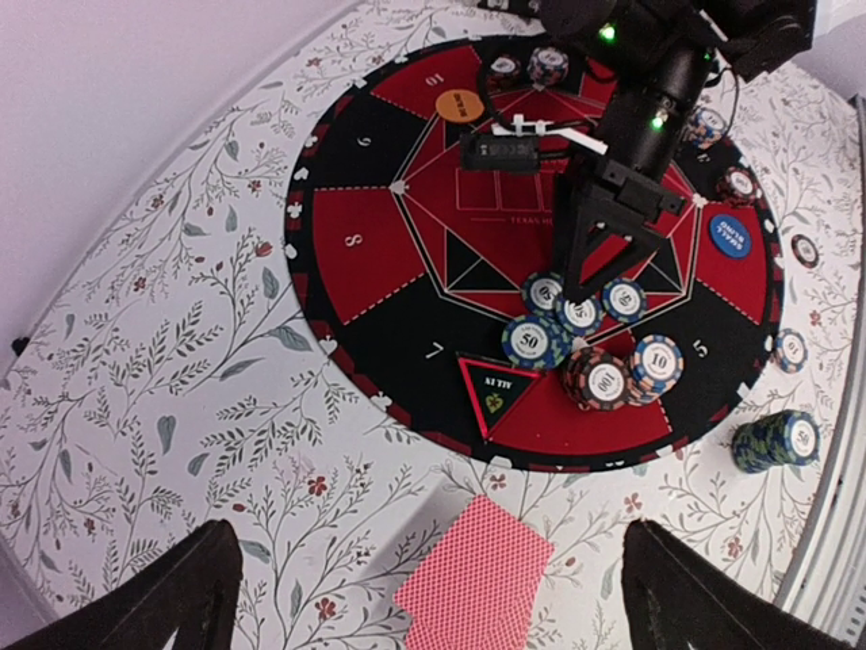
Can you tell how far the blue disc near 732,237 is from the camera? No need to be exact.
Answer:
Approx. 369 millimeters.
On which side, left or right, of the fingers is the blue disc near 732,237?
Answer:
Right.
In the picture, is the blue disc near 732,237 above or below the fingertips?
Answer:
Above.
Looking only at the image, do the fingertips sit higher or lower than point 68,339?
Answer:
Lower.
